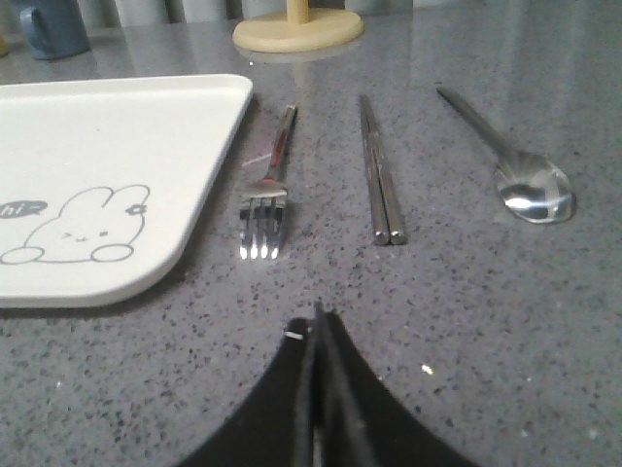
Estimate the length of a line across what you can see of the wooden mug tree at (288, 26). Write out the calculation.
Physical span ≈ 14.5 cm
Edges: (237, 26), (362, 26)
Span in pixels = 362 - 237 = 125 px
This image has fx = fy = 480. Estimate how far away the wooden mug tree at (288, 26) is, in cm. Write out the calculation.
Depth = focal length · physical span / span in pixels = 480 · 14.5 / 125 = 55.7 cm
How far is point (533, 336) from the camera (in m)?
0.175
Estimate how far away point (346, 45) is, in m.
0.504
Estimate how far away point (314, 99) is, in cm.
38.5
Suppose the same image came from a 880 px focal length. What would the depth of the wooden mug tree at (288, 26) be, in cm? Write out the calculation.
Depth = focal length · physical span / span in pixels = 880 · 14.5 / 125 = 102.1 cm
